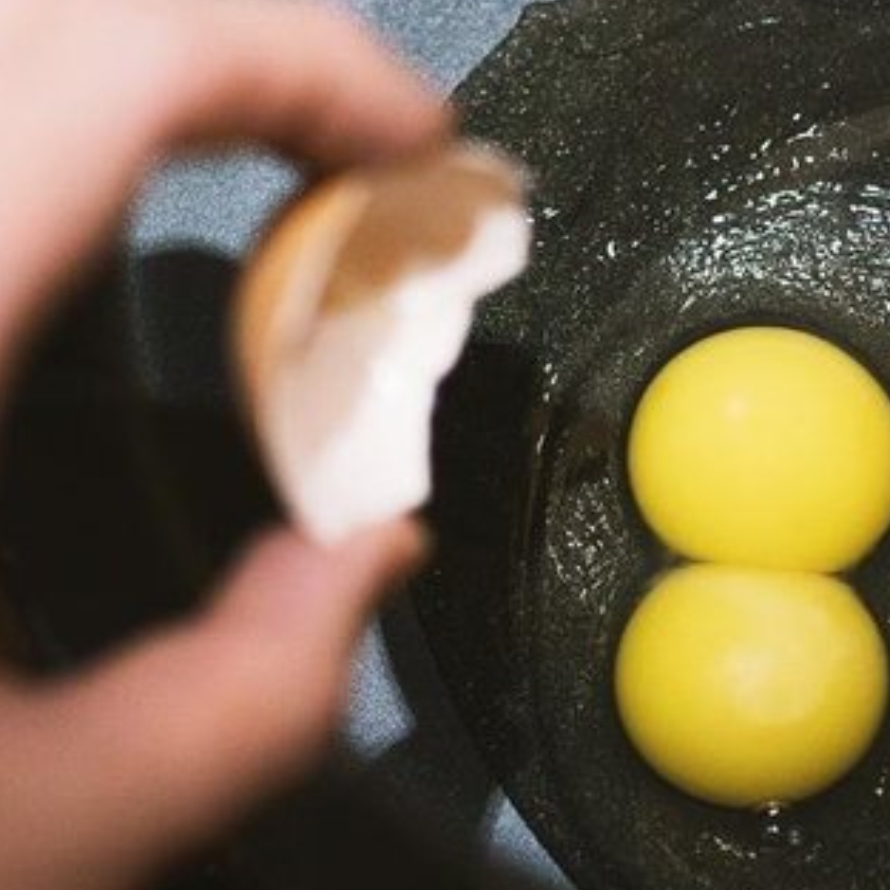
The longest measurement of the double yolk at (760, 567) is around 58 mm.
The z-distance from the camera to the double yolk at (760, 567) is 339 mm.
